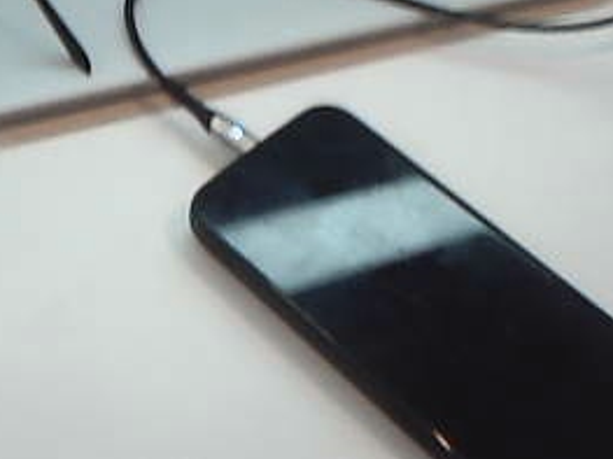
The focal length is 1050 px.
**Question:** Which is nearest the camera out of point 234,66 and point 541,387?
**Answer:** Point 541,387.

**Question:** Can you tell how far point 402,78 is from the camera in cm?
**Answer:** 43.2cm.

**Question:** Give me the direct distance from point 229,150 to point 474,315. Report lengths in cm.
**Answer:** 10.9cm.

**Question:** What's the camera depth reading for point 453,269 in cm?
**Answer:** 36.8cm.

